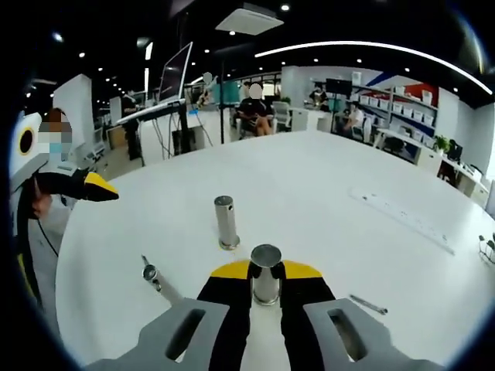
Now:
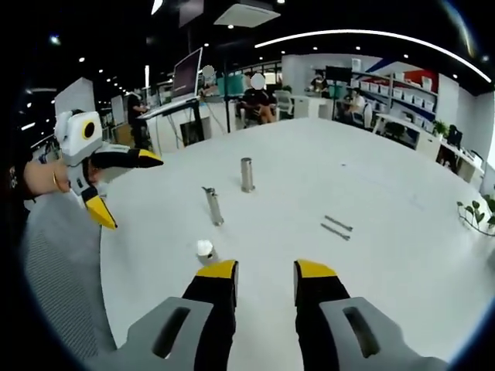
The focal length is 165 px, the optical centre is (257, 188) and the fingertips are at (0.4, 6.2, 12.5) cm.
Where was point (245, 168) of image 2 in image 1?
[224, 215]
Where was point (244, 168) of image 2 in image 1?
[222, 214]
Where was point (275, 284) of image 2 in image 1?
out of view
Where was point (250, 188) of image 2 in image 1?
[233, 243]
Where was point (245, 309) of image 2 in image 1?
out of view
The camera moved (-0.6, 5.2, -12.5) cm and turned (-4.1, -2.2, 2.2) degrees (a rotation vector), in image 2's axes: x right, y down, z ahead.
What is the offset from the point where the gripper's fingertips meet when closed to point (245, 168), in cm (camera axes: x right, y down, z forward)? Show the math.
Same point in image 1: (224, 215)
Lens distortion: small
With the camera's turn undone = (224, 215) rotated by (4.1, 2.2, -2.2) degrees = (232, 204)
Parallax in y = 204 - 168 = 36 px
Pixels from centre = 204 - 188 = 16 px
Depth = (focal length * move down - pixels from centre * move ahead) / parallax = (165 * 5.2 - 16 * (-12.5)) / 36 = (858 - (-200)) / 36 = 1058 / 36 = 29.4 cm
Right of the camera = (x - centre x) * depth / focal length = (245 - 257) * 29.4 / 165 = -2.1 cm
Down from the camera = (y - centre y) * depth / focal length = (168 - 188) * 29.4 / 165 = -3.6 cm
From the fingertips = (right, down, depth) - fingertips = (-2.1, -3.6, 29.4) - (0.4, 6.2, 12.5) = (-2.5, -9.8, 16.9) cm
Between the fingers? no
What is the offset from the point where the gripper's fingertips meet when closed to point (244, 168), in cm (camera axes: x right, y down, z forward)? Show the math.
Same point in image 1: (222, 214)
Lens distortion: small
With the camera's turn undone = (222, 214) rotated by (4.1, 2.2, -2.2) degrees = (230, 203)
Parallax in y = 203 - 168 = 35 px
Pixels from centre = 203 - 188 = 15 px
Depth = (focal length * move down - pixels from centre * move ahead) / parallax = (165 * 5.2 - 15 * (-12.5)) / 35 = (858 - (-187.5)) / 35 = 1045.5 / 35 = 29.9 cm
Right of the camera ≈ -2.4 cm
Down from the camera ≈ -3.8 cm
From the fingertips = (right, down, depth) - fingertips = (-2.4, -3.8, 29.9) - (0.4, 6.2, 12.5) = (-2.8, -10.0, 17.4) cm
Between the fingers? no
